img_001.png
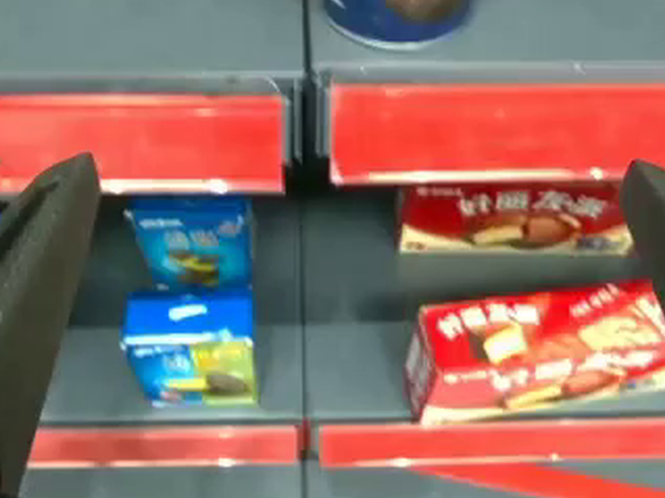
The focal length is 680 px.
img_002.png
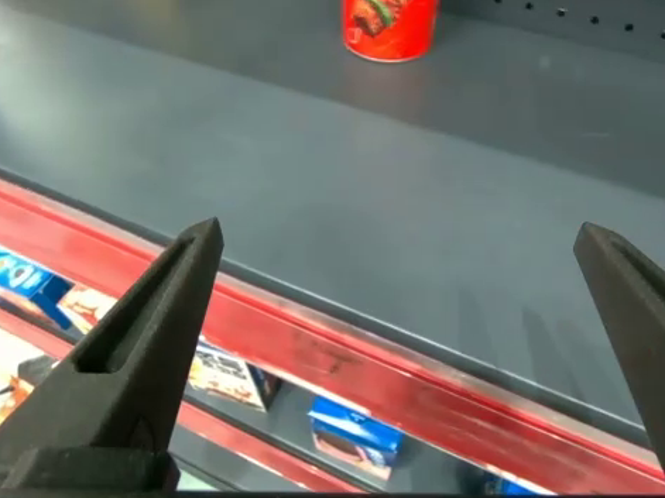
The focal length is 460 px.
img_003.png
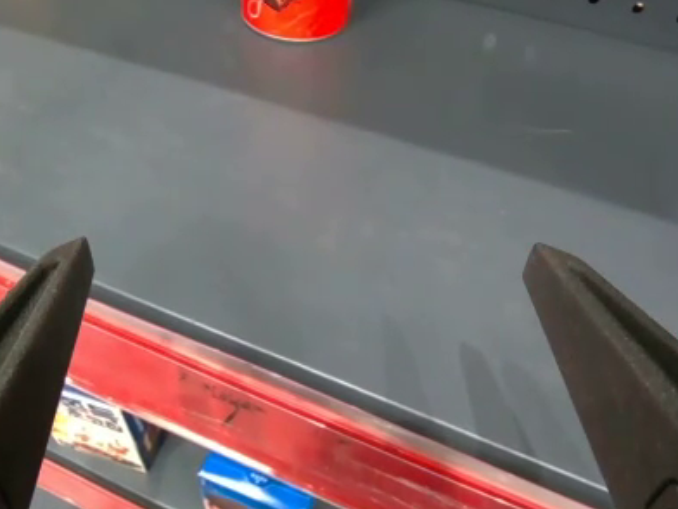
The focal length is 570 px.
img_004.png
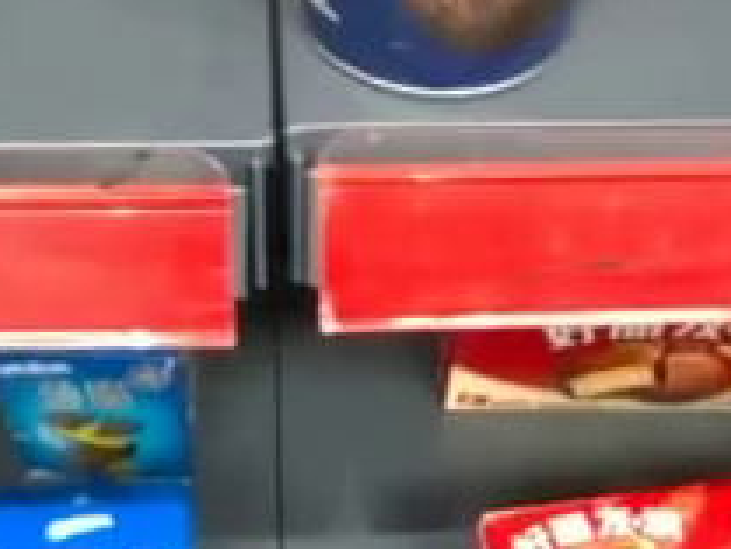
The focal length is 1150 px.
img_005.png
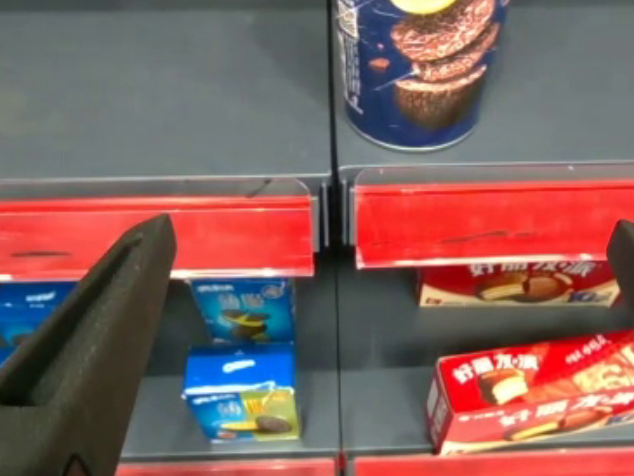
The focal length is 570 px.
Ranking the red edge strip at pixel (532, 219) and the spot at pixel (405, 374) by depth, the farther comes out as the spot at pixel (405, 374).
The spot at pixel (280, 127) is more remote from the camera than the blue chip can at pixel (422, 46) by 5.1 centimeters.
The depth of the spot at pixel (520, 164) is 25.6 centimeters.
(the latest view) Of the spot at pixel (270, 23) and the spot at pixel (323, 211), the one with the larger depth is the spot at pixel (270, 23).
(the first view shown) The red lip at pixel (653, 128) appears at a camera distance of 27.9 centimeters.
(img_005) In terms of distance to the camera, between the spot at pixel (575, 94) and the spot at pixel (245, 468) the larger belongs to the spot at pixel (245, 468).
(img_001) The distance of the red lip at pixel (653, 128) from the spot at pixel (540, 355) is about 26.3 centimeters.
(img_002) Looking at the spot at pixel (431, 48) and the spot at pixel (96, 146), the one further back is the spot at pixel (431, 48).
